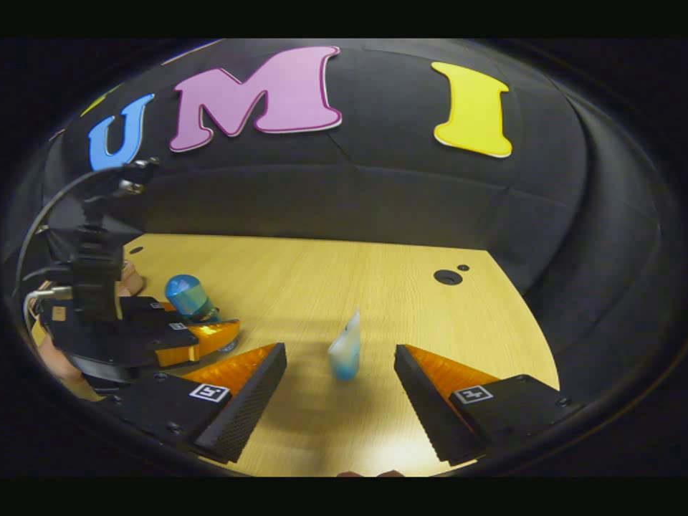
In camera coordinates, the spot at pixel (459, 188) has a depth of 36.8 cm.
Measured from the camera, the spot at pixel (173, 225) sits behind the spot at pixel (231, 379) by 43.6 cm.
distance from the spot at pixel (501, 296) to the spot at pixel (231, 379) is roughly 42.1 cm
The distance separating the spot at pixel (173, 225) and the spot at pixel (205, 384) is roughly 68.8 cm.
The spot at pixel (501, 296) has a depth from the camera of 31.2 cm.
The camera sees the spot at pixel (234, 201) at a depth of 44.6 cm.
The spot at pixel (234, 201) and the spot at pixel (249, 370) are 46.4 cm apart.
